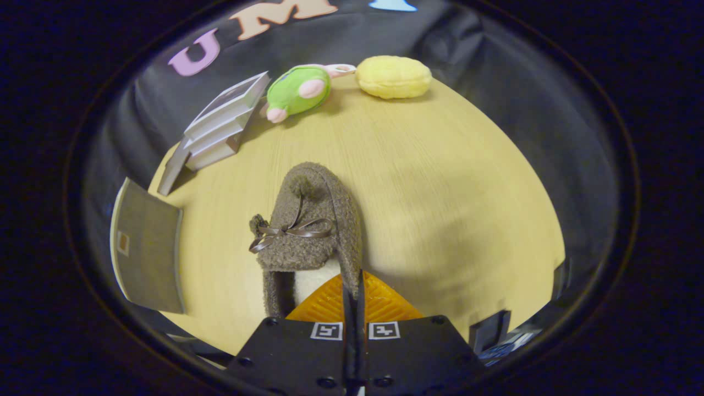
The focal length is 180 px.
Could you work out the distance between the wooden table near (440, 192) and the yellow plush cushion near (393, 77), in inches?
It comes to 10.4in.

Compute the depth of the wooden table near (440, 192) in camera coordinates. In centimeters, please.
Its depth is about 22.1cm.

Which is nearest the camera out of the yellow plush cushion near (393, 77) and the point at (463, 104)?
It looks like the yellow plush cushion near (393, 77) is nearer.

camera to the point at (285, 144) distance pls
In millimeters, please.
Estimated at 296mm.

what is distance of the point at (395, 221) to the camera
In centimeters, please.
About 21.3cm.

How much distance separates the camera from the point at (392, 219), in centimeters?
It's about 21.4cm away.

